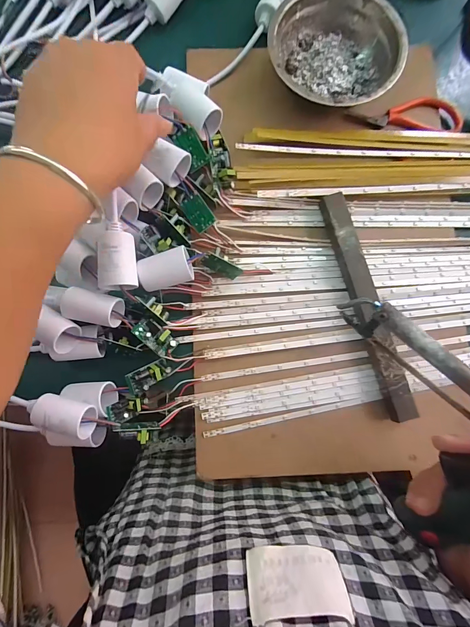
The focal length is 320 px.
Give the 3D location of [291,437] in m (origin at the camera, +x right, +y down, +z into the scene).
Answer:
(0.052, 0.116, 0.289)

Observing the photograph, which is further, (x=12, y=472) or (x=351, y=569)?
(x=12, y=472)

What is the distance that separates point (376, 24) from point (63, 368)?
44.6 cm

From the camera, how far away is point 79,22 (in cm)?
34.8

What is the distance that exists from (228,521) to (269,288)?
0.204 m

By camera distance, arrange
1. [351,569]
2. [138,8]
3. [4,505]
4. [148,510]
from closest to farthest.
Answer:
1. [351,569]
2. [148,510]
3. [138,8]
4. [4,505]

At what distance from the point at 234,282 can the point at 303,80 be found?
21.8 cm

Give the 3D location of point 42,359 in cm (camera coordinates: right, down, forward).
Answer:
(-17.0, 4.1, 27.4)

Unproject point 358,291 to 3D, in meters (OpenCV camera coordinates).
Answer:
(0.114, -0.020, 0.298)

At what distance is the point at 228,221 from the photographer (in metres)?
0.320

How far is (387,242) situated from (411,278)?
0.043 metres

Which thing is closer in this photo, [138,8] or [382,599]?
[382,599]

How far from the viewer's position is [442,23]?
1.243 ft

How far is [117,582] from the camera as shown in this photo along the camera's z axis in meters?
0.184

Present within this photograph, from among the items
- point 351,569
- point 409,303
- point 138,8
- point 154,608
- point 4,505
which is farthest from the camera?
point 4,505

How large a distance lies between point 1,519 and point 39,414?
0.981 metres

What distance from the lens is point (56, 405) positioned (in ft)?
0.801

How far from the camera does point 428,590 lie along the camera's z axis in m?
0.186

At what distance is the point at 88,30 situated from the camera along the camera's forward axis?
348 mm

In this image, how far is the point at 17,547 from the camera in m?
0.881

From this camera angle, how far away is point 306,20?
34.7 cm

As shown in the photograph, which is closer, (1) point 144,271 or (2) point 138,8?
(1) point 144,271

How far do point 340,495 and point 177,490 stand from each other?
0.154 m
